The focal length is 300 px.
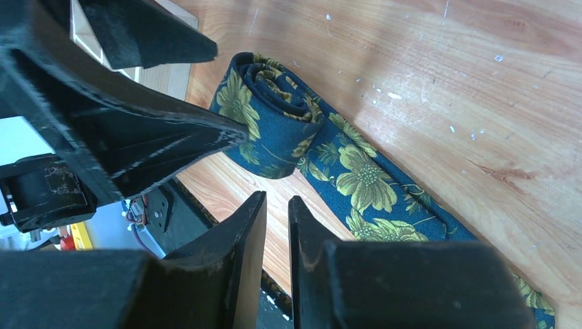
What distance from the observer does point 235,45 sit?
0.845ft

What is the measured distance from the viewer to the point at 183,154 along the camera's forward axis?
6.64 inches

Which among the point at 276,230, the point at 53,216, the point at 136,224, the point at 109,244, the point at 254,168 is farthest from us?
the point at 109,244

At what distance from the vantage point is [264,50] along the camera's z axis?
23.8 cm

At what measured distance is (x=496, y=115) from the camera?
0.15 m

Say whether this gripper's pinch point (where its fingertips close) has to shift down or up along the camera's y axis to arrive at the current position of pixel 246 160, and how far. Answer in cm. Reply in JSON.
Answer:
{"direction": "up", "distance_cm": 1.9}

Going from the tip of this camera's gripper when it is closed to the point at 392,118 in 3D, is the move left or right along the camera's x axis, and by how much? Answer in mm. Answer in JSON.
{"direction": "right", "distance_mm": 71}

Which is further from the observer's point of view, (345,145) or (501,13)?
(345,145)

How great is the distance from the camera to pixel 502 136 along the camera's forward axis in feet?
0.49

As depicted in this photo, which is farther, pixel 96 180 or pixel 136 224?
pixel 136 224

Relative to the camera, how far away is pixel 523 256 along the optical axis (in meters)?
0.16

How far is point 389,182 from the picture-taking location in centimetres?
18.4

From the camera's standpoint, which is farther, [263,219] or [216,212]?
[216,212]

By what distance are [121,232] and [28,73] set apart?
0.54m

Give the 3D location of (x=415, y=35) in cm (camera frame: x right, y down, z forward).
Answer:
(7.2, -7.2, 16.6)

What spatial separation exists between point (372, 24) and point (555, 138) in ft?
0.37

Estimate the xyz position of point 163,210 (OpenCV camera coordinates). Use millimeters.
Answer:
(-171, 65, 402)

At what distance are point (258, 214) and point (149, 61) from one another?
15.7 centimetres

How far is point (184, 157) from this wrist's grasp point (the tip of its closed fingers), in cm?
6.2

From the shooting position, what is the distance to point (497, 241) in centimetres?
16.2

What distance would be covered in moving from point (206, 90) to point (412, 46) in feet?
0.66

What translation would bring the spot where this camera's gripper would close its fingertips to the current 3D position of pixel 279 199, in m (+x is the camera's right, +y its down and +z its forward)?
(-0.002, 0.015, 0.115)

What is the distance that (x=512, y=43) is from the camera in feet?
0.46

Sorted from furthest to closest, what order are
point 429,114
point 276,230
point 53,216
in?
point 53,216
point 276,230
point 429,114

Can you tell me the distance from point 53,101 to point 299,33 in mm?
161

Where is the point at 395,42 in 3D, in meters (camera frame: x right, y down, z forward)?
(0.064, -0.071, 0.173)

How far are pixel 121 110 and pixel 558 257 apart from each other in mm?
216
